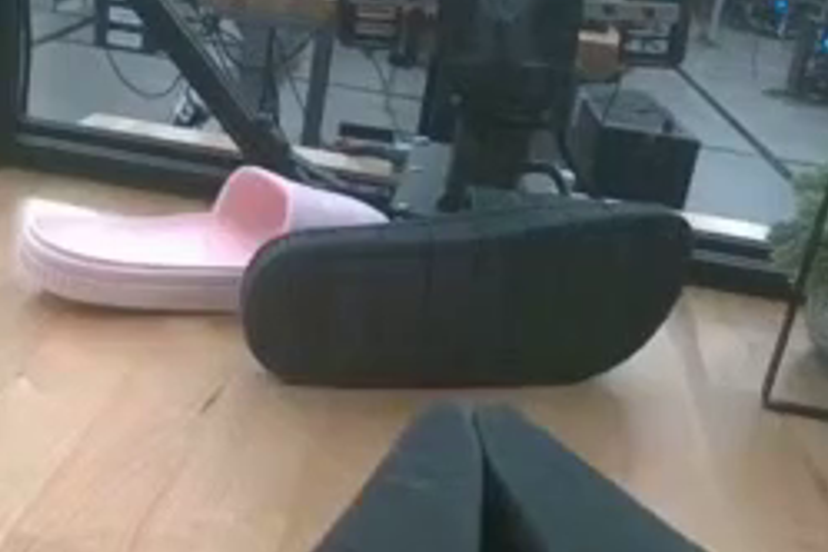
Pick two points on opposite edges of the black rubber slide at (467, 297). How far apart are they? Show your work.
Real size ≈ 8.9 cm
Edges: (464, 214), (471, 387)
Apparent size = √((471 - 464)² + (387 - 214)²) = 173 px
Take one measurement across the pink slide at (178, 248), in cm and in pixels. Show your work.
Real size ≈ 19.3 cm
Edges: (24, 273), (382, 216)
Apparent size = √((382 - 24)² + (273 - 216)²) = 363 px
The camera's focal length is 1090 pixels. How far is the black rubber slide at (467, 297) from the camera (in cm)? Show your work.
Depth = focal length × real size / apparent size = 1090 × 8.9 / 173 = 56.1 cm
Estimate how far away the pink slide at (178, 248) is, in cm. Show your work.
Depth = focal length × real size / apparent size = 1090 × 19.3 / 363 = 58.0 cm
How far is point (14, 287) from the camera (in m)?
0.589
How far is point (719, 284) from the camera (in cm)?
75.1
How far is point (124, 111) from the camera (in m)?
0.852
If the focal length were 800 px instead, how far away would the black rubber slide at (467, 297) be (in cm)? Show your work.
Depth = focal length × real size / apparent size = 800 × 8.9 / 173 = 41.2 cm
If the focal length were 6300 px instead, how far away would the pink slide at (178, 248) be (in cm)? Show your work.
Depth = focal length × real size / apparent size = 6300 × 19.3 / 363 = 335.0 cm
